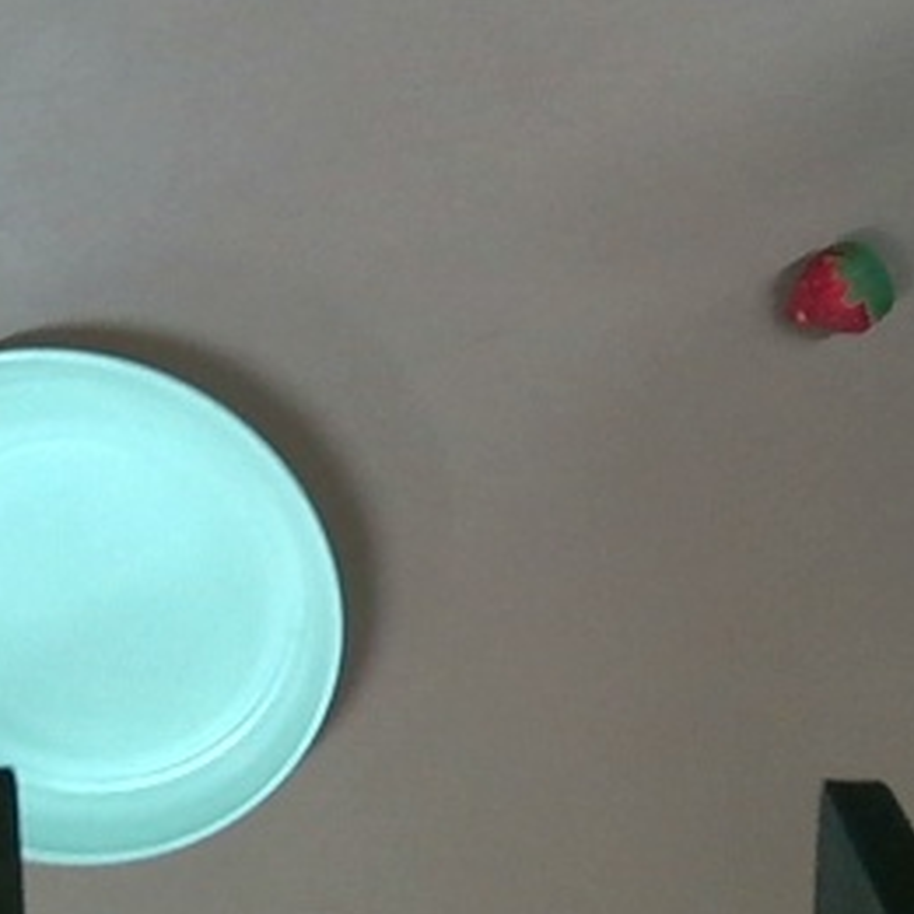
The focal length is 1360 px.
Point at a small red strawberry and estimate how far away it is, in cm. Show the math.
Location: (838, 295)
Edge pixels: (793, 287), (894, 287)
Size in the image = 894 − 793 = 101 px
Actual size ≈ 3.4 cm
Depth = focal length × actual size ÷ size in the image = 1360 × 3.4 ÷ 101 = 45.8 cm
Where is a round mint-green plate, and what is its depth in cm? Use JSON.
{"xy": [61, 576], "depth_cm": 49.8}
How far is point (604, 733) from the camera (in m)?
0.524
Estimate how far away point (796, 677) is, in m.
0.520
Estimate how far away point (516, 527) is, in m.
0.502
